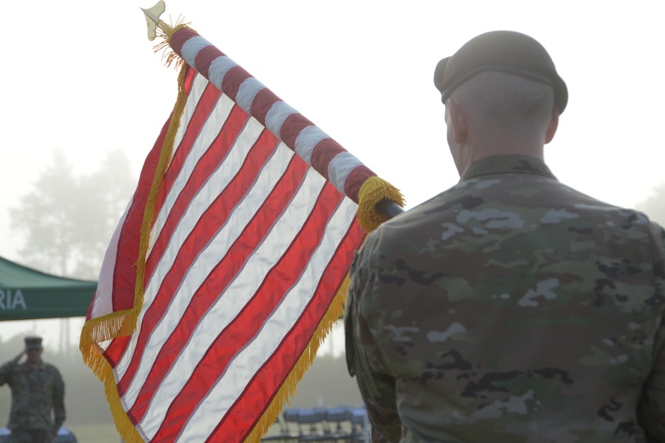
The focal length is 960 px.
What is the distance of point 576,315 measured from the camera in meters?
1.86

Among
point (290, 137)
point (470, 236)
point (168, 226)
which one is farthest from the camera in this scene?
point (168, 226)

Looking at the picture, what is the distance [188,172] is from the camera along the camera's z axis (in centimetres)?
457

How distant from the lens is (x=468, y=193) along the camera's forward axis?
2.02 metres

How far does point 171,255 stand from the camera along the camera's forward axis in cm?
446

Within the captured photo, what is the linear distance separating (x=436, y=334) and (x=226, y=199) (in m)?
2.63

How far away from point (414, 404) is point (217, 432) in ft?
7.21

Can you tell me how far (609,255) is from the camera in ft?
6.15

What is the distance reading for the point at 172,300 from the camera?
173 inches

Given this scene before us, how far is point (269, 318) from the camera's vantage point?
13.4ft

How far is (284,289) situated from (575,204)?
2.31 meters

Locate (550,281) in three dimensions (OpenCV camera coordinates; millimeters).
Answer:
(427, 117, 1875)

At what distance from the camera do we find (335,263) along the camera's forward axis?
3931mm

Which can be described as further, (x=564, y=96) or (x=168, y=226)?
(x=168, y=226)

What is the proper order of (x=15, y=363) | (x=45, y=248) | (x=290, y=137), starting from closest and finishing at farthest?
(x=290, y=137) < (x=15, y=363) < (x=45, y=248)

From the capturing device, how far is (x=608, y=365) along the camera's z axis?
1.84 m

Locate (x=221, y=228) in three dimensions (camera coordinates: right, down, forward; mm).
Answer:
(-513, 33, 4398)

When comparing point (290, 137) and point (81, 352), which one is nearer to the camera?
point (290, 137)

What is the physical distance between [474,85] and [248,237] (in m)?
2.38

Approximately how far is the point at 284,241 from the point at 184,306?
0.57 m

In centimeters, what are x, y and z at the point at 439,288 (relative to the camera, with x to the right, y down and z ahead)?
(22, 14, 194)

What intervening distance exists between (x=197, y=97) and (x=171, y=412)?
1521mm

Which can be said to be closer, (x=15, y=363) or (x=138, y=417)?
(x=138, y=417)
